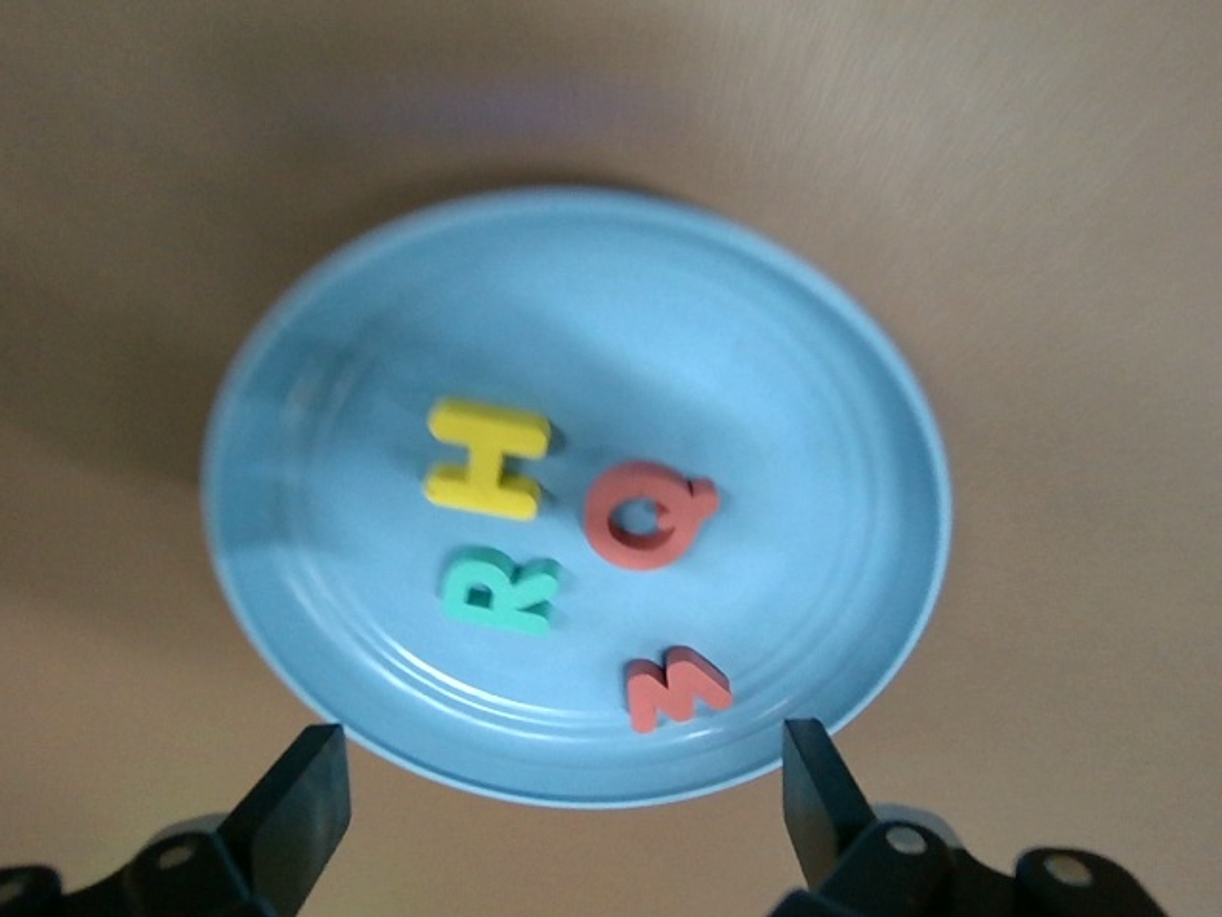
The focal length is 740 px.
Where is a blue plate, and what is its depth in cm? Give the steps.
Pixel: (676, 342)
Opposite edges: (205, 498), (949, 498)
Apparent size = 949 − 205 = 744 px
True size ≈ 18.9 cm
Depth = focal length × true size / apparent size = 740 × 18.9 / 744 = 18.8 cm
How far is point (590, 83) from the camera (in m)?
0.16
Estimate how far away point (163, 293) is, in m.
0.19
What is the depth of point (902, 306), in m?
0.19
